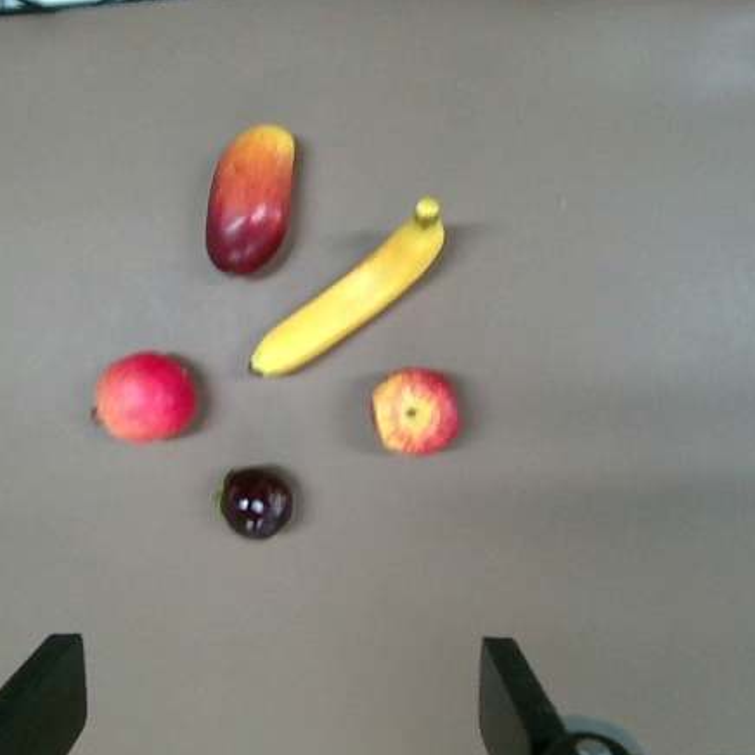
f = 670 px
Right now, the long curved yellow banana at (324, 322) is 39.4 centimeters from the gripper tips.
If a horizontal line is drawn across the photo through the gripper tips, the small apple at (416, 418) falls above it.
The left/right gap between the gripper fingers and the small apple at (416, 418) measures 8.0 centimeters right.
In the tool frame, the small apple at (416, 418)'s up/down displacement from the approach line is 3.2 centimeters up.
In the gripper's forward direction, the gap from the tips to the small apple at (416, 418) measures 34.9 centimeters.
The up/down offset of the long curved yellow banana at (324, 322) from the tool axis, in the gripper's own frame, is 10.5 centimeters up.
